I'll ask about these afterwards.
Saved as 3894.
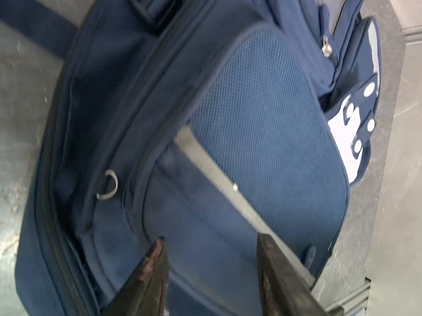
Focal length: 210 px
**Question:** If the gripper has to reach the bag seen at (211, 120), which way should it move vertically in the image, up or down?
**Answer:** Up

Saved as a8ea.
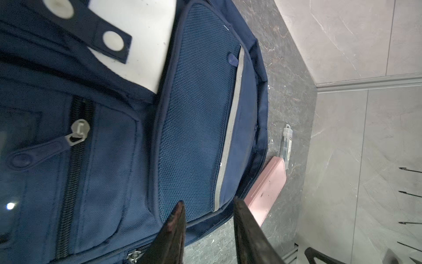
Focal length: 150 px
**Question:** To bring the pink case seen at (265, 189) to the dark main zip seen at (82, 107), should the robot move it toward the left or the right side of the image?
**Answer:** Left

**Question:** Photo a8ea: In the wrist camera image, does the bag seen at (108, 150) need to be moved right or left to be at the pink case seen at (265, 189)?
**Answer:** Right

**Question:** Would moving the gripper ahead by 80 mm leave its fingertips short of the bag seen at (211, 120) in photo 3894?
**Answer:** No

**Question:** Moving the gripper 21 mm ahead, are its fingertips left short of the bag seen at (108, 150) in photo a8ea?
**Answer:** Yes

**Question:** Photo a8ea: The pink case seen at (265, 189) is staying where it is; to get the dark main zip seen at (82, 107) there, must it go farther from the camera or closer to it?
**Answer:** Farther

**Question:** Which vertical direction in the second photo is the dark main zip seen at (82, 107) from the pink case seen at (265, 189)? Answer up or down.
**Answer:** Up

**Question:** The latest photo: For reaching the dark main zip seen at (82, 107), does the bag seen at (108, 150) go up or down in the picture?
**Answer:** Up

